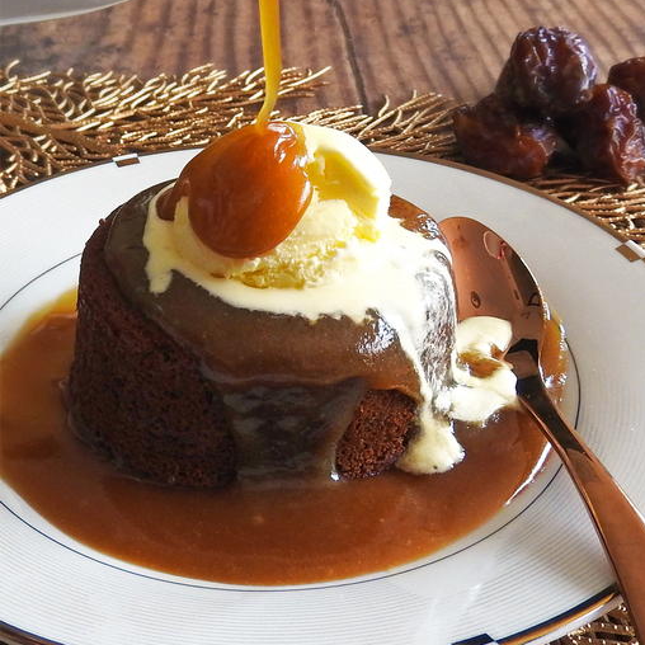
Question: To pick up the dried date @ column 547, row 71, how wide is it across? Answer in a sentence.
Answer: I'd say 2.4 centimeters.

Question: the dark sponge cake @ column 219, row 412, width
Tell me briefly.
Answer: About 7.3 centimeters.

Question: Checking: how far is the dark sponge cake @ column 219, row 412 from the dried date @ column 547, row 71? Tell me briefly.
Answer: Around 16.3 centimeters.

Question: Now determine: the dried date @ column 547, row 71 or the dark sponge cake @ column 219, row 412, which is farther from the camera? Answer in a sentence.
Answer: It would be the dried date.

